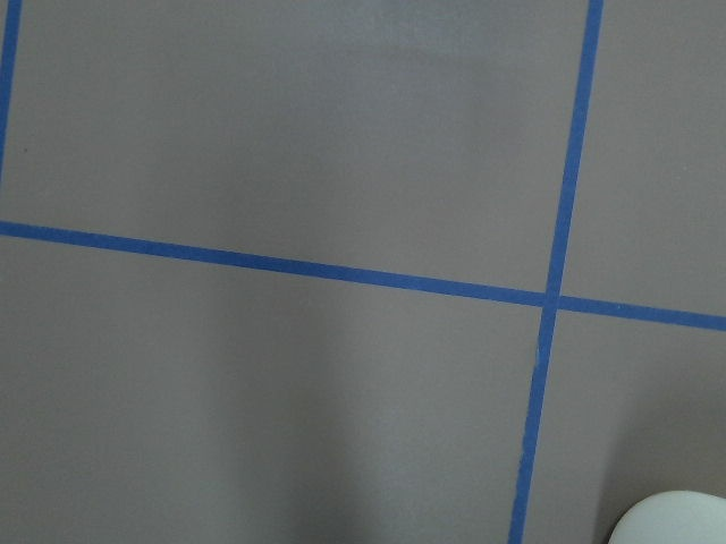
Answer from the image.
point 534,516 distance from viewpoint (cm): 37.0
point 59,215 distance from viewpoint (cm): 36.9
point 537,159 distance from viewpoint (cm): 36.0
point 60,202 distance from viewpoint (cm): 36.9
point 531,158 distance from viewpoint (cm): 36.0
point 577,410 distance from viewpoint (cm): 36.6
